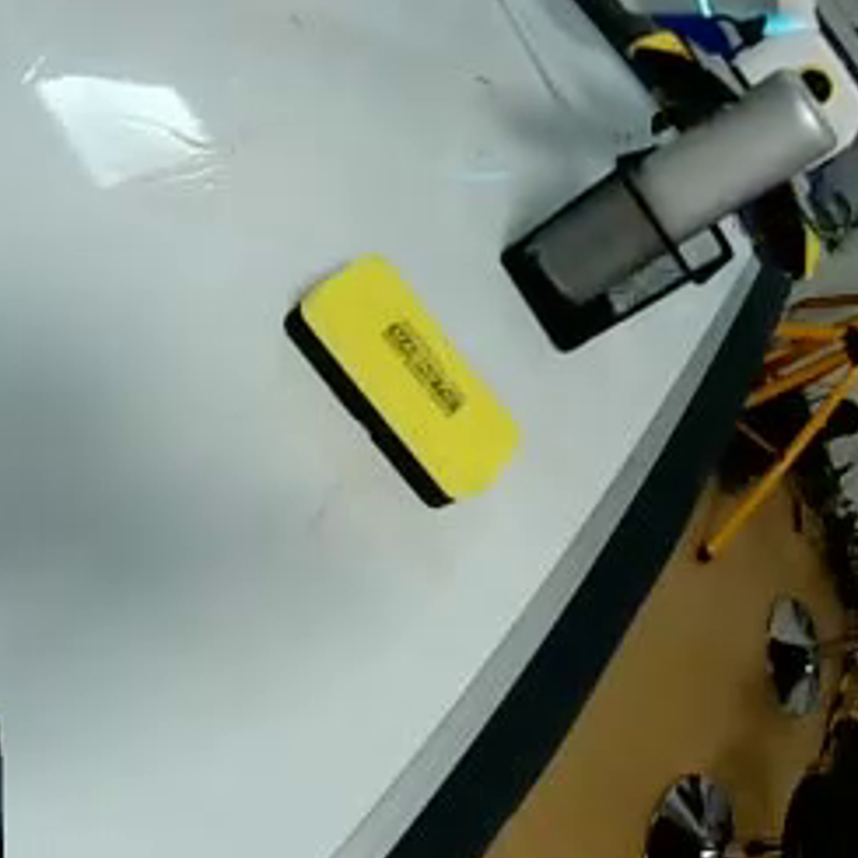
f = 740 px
Operator: The eraser — real length? In centimeters, please. Answer in JSON.
Robot: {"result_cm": 11.3}
Operator: What is the distance between the camera and the eraser? In centimeters, please. Answer in JSON.
Robot: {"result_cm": 31.2}
